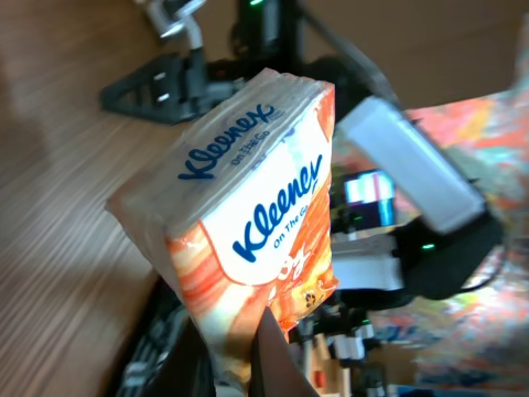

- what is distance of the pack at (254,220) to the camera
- ~0.073 meters
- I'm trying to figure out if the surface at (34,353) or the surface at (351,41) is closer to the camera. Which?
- The surface at (34,353)
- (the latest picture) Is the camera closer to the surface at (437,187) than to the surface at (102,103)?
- No
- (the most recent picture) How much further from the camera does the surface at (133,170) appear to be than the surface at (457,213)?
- ~0.108 meters
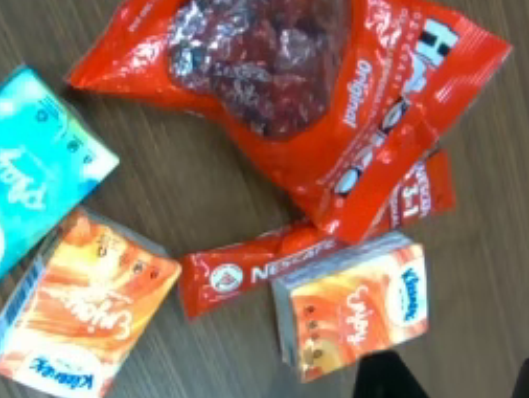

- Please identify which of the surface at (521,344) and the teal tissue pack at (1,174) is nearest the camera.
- The teal tissue pack at (1,174)
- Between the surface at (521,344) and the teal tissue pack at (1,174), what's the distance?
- ~0.329 meters
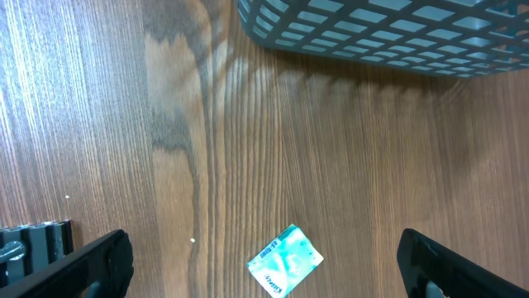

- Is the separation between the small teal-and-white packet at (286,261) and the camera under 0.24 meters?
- No
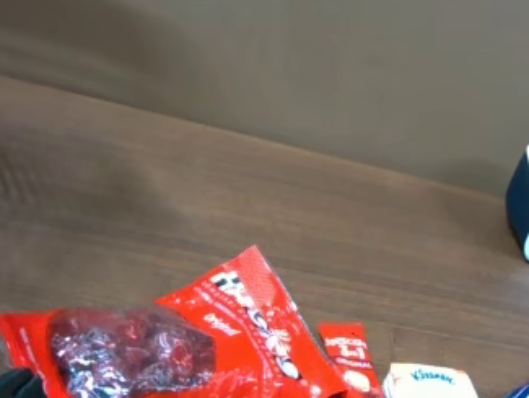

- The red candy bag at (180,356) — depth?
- ~0.271 meters
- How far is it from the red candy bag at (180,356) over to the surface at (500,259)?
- ~0.347 meters
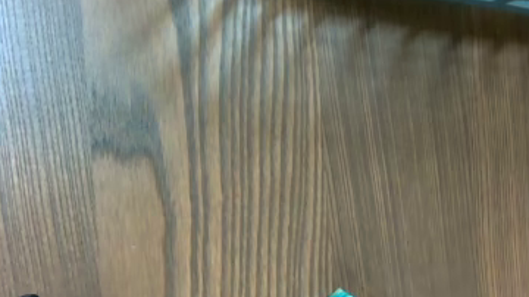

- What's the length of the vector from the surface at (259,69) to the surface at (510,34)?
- ~0.207 meters
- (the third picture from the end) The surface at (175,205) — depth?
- ~0.301 meters
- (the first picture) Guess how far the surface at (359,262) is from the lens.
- ~0.460 meters
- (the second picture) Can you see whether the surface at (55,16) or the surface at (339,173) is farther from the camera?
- The surface at (339,173)
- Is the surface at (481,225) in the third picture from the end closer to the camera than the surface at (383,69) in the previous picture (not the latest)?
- Yes
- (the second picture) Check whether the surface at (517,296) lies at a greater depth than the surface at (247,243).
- Yes
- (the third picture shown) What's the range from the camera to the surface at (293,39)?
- ~0.269 meters
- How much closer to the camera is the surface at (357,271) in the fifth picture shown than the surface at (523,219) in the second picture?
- 0.068 meters
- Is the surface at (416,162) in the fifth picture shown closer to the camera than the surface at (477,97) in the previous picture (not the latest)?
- Yes
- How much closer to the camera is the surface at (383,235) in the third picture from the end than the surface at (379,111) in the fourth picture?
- 0.232 meters
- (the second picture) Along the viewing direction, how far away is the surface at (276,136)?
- ~0.276 meters
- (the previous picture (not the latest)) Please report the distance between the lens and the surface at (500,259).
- ~0.489 meters
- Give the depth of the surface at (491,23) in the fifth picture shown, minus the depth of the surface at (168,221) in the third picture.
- 0.066 meters
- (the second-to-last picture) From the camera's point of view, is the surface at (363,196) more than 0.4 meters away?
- Yes
